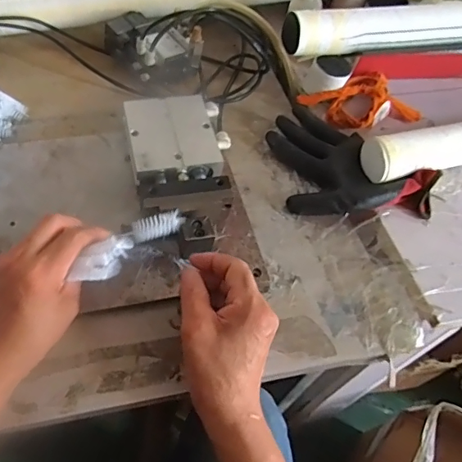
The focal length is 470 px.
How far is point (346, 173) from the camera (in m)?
0.522
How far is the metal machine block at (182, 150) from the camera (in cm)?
54.3
